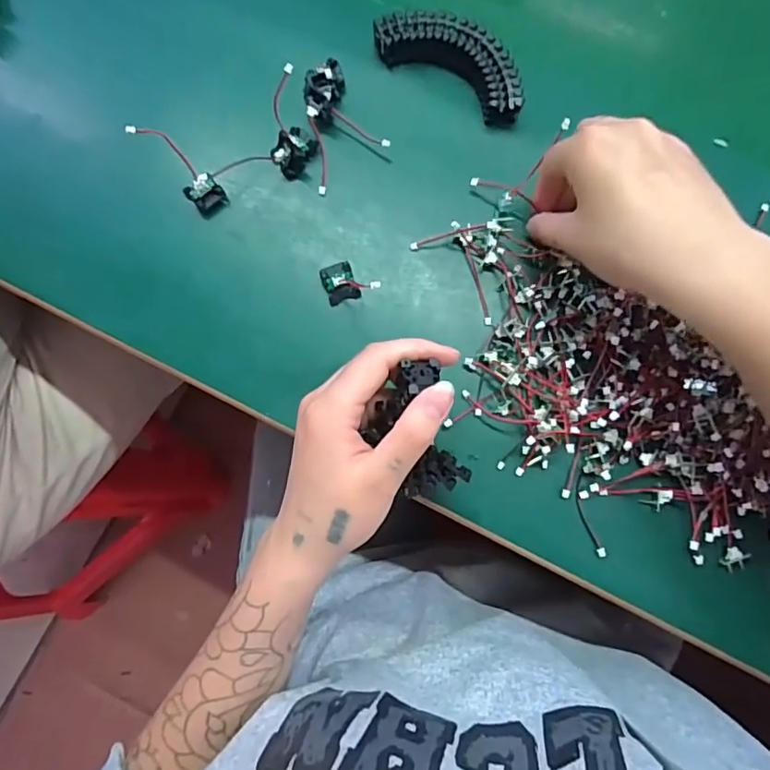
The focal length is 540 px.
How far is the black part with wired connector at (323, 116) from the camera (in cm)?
36.2
